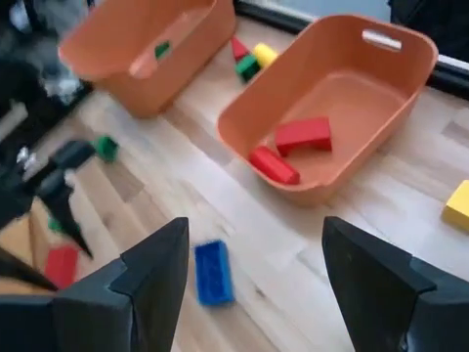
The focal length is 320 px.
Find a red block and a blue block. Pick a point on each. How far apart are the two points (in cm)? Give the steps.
Red block: pixel (303, 132), depth ≈ 36.0 cm
Blue block: pixel (214, 285), depth ≈ 33.3 cm
Offset across the image ≈ 19.2 cm
Depth offset = 36.0 − 33.3 = 2.7 cm
Total distance = √(offset across the image² + depth offset²) = √(19.2² + 2.7²) = 19.4 cm
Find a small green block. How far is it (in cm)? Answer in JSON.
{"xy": [246, 67], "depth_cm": 45.0}
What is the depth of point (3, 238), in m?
0.44
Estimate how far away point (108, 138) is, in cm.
50.9
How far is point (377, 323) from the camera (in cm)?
7.3
